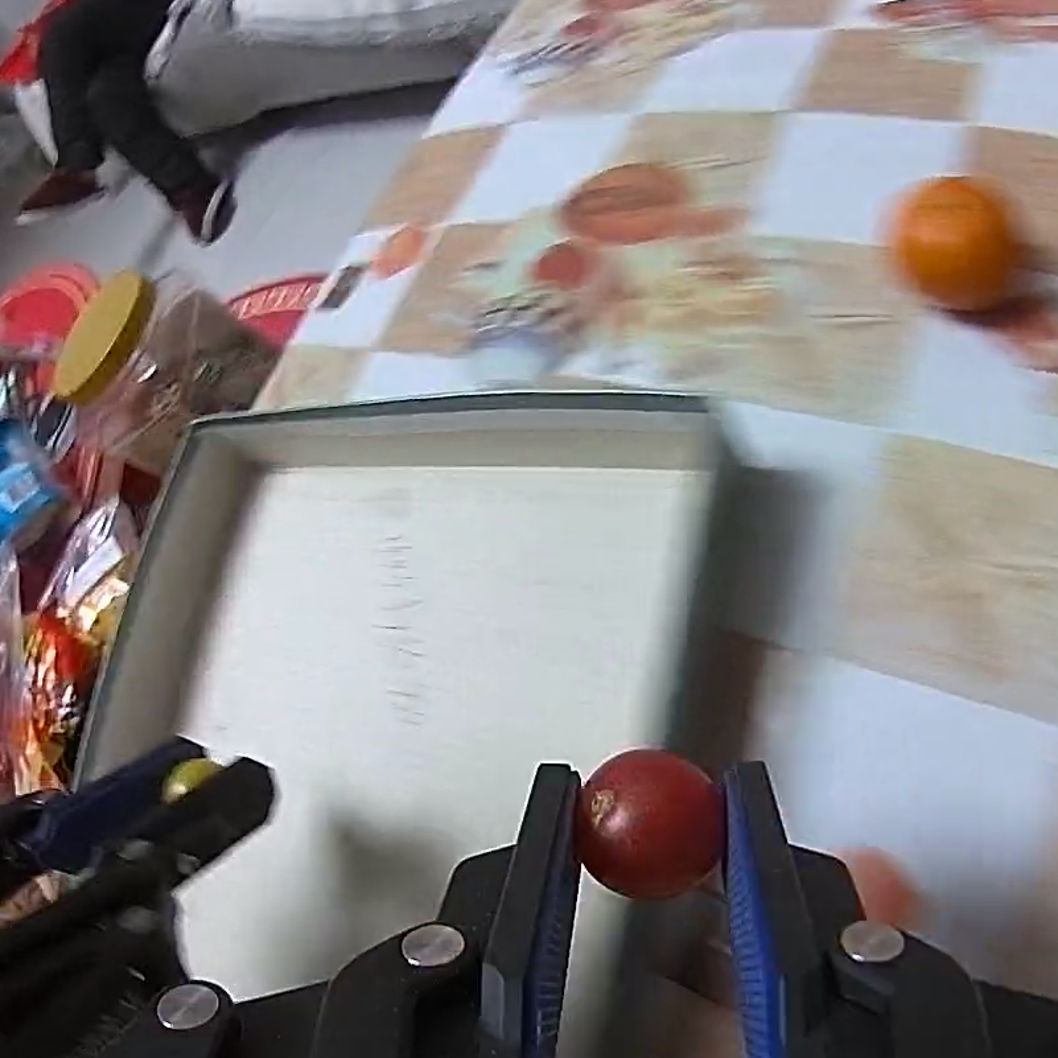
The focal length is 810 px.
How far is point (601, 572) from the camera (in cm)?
22.1
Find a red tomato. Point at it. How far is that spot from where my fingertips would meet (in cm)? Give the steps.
Where the fingertips would meet: at (653, 810), depth: about 12.9 cm
Red tomato: at (647, 807), depth: about 11.3 cm
Ahead = object depth - fingertip depth = 11.3 - 12.9 = -1.6 cm
Right of the fingertips: about -0.1 cm
Down from the fingertips: about -0.5 cm
Straight-line distance = sqrt(ahead^2 + right^2 + down^2) = sqrt((-1.6)^2 + (-0.1)^2 + (-0.5)^2) = 1.7 cm
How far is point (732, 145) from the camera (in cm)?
26.5
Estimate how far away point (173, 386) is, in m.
0.481
